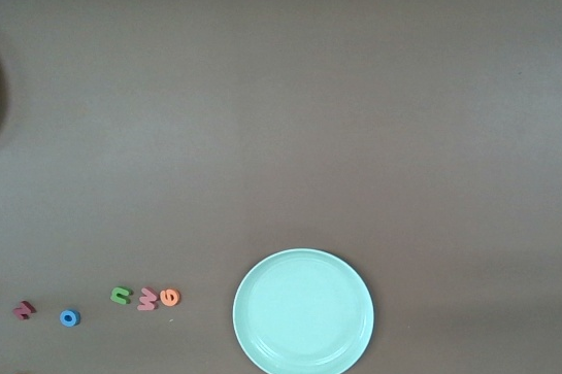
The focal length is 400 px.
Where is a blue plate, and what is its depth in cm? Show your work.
Position in the image: (301, 311)
Edge pixels: (233, 315), (372, 315)
Size in the image = 372 - 233 = 139 px
Actual size ≈ 19.7 cm
Distance = focal length × actual size / size in the image = 400 × 19.7 / 139 = 56.7 cm
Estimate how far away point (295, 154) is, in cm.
54.6
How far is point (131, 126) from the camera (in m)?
0.548
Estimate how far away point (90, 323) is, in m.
0.601
